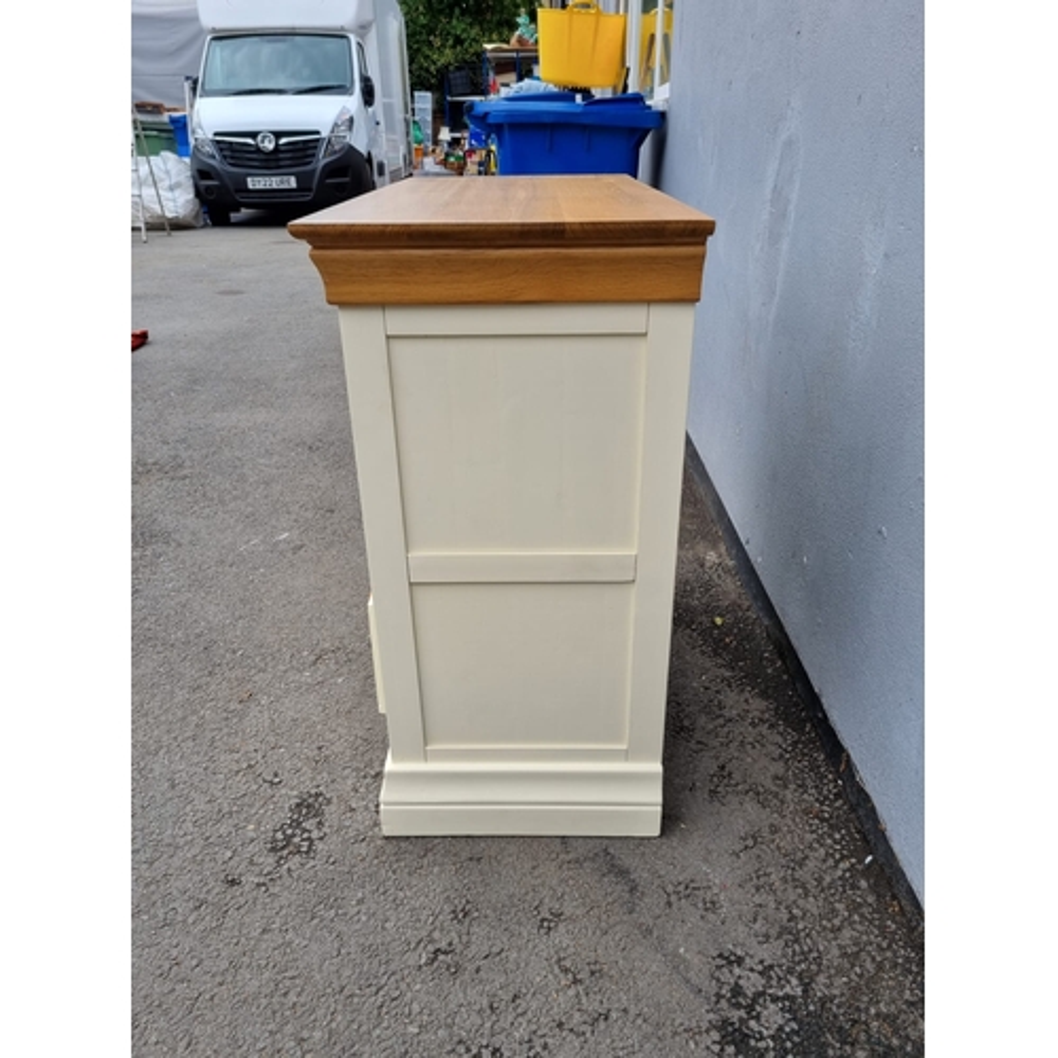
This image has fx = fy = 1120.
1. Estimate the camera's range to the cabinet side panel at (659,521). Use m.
About 1.655 m from the camera.
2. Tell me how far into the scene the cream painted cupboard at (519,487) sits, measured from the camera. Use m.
I'd estimate 1.640 m.
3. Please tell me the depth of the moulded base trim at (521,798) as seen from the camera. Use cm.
183.9 cm, roughly.
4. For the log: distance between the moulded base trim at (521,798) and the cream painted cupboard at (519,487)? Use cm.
Best guess: 54.1 cm.
